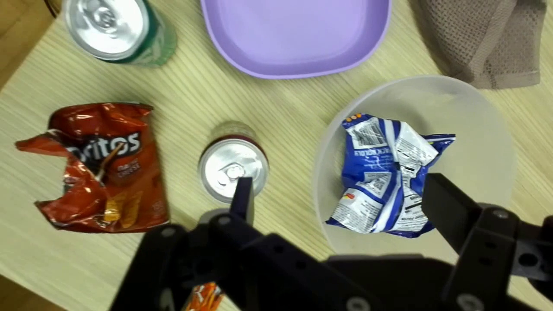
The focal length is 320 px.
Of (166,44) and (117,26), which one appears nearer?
(117,26)

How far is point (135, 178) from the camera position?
0.993ft

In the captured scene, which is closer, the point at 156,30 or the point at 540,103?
the point at 156,30

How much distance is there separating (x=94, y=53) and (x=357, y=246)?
28.8 cm

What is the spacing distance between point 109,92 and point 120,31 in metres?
0.123

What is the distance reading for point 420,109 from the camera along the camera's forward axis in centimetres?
35.5

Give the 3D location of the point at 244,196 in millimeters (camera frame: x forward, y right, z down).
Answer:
(135, -15, 19)

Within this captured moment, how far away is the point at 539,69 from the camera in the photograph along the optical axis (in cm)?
38.4

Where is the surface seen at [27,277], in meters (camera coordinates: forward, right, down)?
(0.346, -0.276, 0.137)

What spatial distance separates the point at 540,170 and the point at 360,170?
26.3 cm

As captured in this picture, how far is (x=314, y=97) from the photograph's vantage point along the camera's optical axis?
0.350 m

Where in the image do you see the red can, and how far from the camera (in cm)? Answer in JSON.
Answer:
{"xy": [231, 166], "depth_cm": 24.7}

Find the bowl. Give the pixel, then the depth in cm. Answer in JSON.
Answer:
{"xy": [479, 142], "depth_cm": 33.2}

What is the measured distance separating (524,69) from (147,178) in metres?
0.447

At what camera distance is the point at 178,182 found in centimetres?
34.8

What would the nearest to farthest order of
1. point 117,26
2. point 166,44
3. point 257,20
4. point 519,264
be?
point 519,264
point 117,26
point 166,44
point 257,20

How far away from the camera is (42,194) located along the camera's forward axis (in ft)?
1.082

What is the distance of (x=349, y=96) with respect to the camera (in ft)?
1.166

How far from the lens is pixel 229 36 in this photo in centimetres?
32.0
